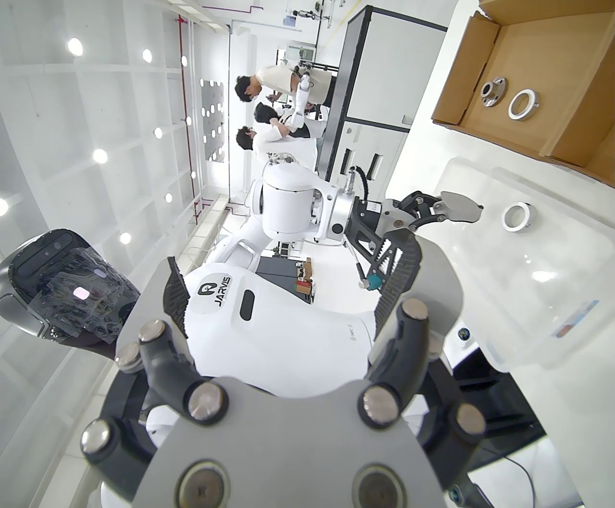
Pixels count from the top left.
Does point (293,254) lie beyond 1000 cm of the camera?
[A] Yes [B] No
B
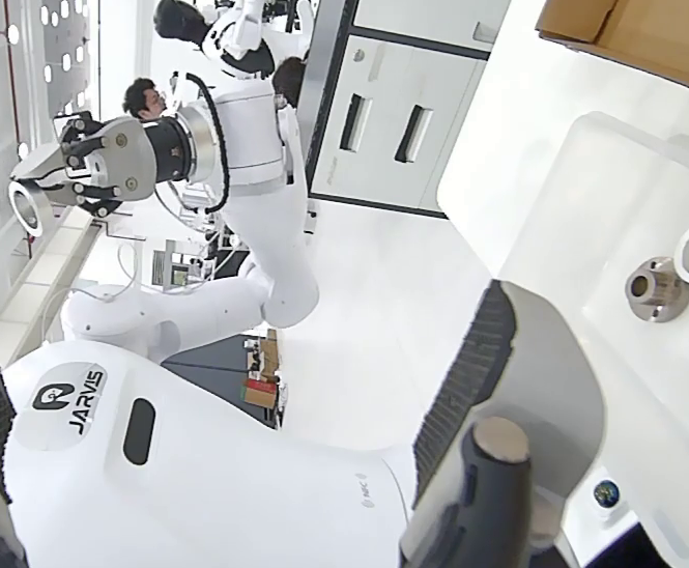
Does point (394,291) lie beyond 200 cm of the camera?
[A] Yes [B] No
A
